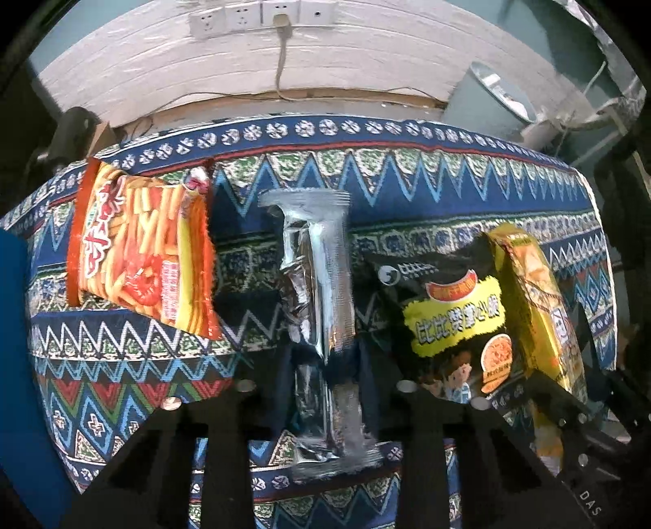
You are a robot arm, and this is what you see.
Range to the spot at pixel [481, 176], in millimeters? 150 mm
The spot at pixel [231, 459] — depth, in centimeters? 4.7 cm
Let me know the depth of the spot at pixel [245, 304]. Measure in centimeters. 12.4 cm
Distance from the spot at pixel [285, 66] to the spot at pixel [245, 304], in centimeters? 68.5 cm
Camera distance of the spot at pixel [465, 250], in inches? 5.5 in
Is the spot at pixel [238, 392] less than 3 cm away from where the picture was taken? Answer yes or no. no
